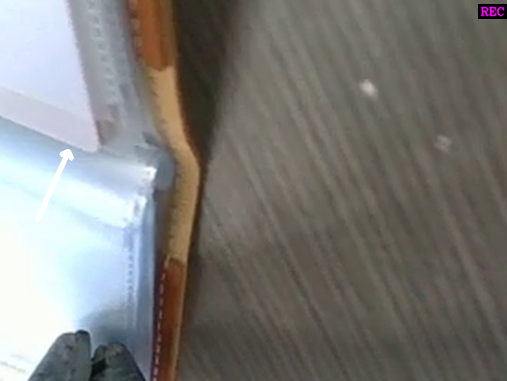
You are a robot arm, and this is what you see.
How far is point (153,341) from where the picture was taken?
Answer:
~5.5 inches
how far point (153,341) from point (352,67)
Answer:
~2.4 inches
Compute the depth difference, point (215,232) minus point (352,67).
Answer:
~0.9 inches
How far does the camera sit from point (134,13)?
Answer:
~4.1 inches
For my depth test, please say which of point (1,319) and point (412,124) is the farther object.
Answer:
point (1,319)
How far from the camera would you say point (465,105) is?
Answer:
~4.1 inches
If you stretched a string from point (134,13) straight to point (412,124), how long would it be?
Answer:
~1.5 inches
